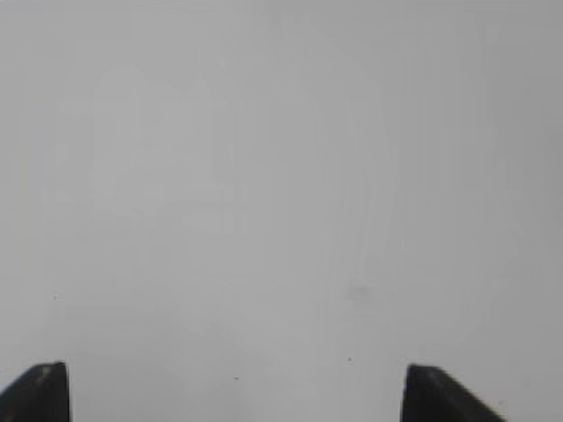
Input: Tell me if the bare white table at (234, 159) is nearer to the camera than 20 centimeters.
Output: No
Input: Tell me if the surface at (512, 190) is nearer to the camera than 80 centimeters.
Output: Yes
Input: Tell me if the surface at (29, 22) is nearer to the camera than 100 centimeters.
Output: Yes
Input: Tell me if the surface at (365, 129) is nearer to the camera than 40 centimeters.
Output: No
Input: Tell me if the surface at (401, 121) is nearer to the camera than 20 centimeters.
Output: No
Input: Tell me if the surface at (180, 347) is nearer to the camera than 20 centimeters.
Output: No
